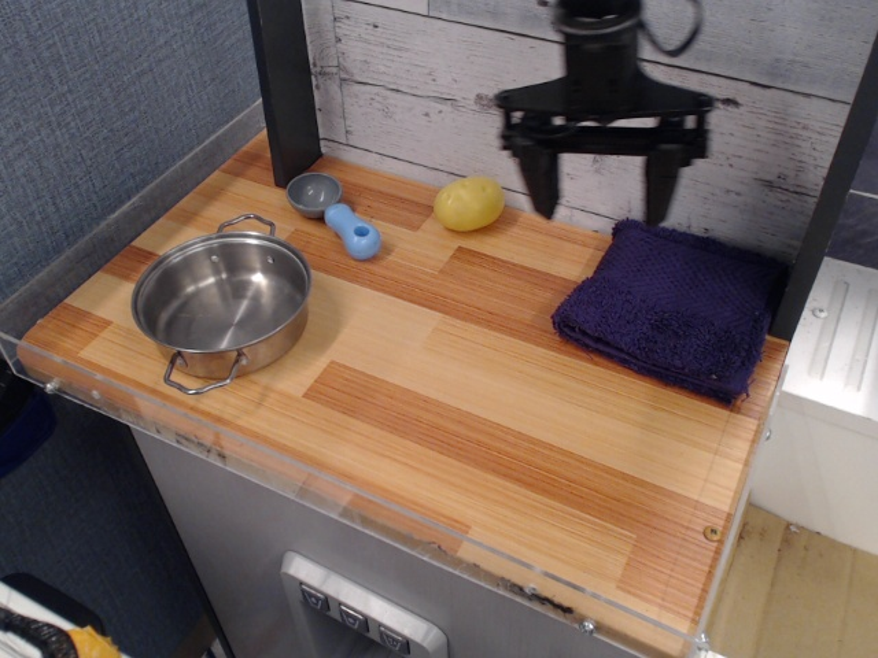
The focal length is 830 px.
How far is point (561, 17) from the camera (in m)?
0.364
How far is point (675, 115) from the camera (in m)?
0.384
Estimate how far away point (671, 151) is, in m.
0.391
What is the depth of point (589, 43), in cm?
35.6
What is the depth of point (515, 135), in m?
0.422
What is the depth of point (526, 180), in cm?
43.0
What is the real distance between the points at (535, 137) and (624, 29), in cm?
7.4
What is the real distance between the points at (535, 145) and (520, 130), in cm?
1.2
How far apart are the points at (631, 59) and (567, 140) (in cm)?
5.1
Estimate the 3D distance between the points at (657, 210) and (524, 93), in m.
0.089
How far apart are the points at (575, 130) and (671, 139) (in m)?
0.048
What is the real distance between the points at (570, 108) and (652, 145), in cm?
4.3
